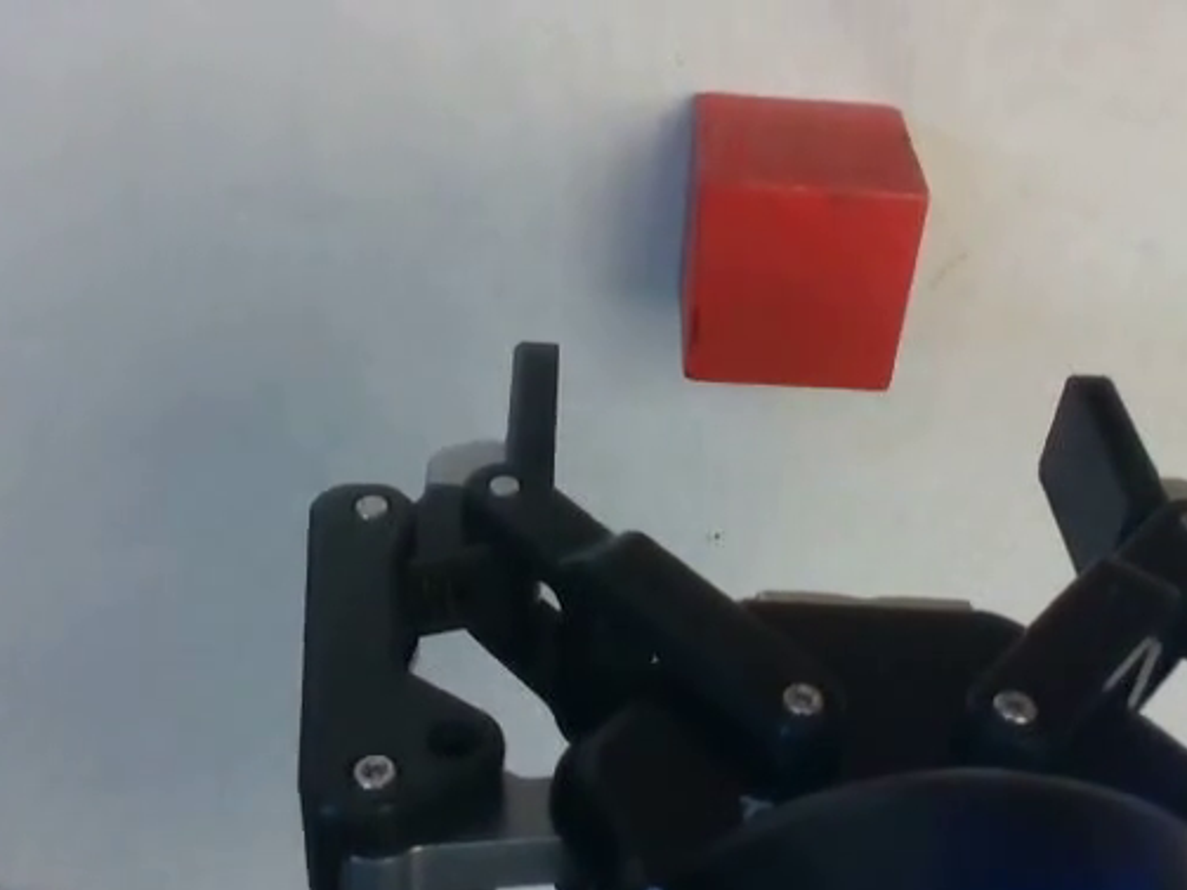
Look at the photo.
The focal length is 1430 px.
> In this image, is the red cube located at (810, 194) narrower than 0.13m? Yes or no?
yes
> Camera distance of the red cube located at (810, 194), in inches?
12.2in
